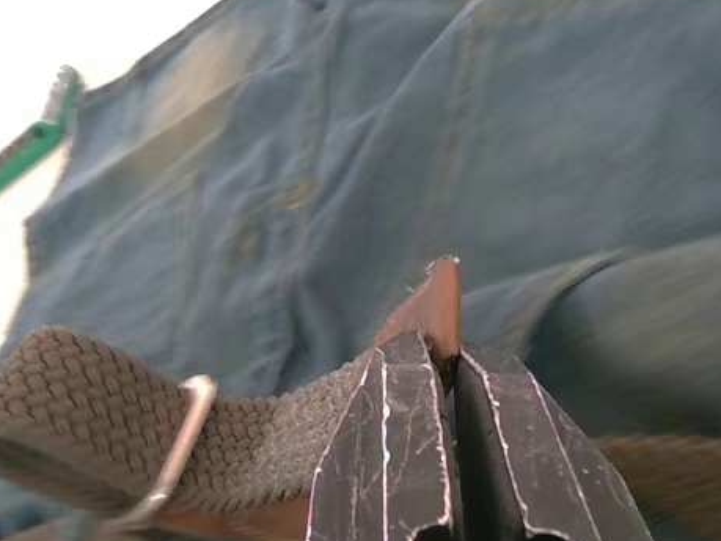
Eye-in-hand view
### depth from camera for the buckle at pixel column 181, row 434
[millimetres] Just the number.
147

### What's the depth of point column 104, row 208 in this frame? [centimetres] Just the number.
39

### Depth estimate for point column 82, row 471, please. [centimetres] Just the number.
13

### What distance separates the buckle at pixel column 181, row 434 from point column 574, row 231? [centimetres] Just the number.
12

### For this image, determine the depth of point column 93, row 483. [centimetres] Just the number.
14

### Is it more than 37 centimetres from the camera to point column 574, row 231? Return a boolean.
false

